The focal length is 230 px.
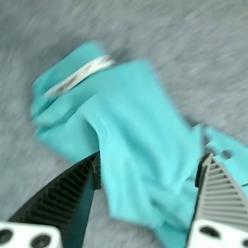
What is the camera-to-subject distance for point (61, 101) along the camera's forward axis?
0.22 m

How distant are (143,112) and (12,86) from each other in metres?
0.12

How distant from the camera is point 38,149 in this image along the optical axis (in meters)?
0.23

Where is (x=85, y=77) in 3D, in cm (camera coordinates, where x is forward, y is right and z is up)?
(21.3, -3.5, 4.2)

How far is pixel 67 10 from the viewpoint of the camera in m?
0.20

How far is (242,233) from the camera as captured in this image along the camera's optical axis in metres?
0.07

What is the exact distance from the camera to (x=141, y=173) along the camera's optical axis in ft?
0.72

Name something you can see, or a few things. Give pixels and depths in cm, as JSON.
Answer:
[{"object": "white neck tape", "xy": [81, 74], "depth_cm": 21.2}]

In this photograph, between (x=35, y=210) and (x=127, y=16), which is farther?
(x=127, y=16)

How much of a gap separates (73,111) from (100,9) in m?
0.09

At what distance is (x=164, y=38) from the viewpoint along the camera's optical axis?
0.21 metres

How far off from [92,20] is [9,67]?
0.282 ft

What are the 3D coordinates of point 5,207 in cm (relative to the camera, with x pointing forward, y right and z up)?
(24.1, -12.3, -8.7)

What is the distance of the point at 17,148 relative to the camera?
0.738ft

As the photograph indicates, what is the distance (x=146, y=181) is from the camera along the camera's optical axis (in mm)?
220

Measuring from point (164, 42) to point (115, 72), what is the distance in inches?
2.00
